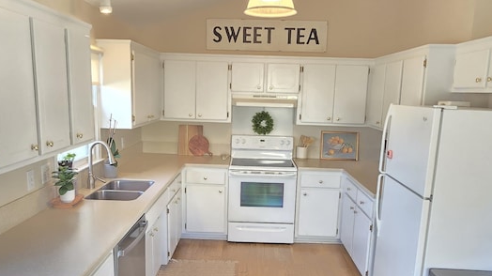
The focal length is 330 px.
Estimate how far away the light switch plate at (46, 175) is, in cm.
223.6
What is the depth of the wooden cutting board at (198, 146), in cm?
426.2
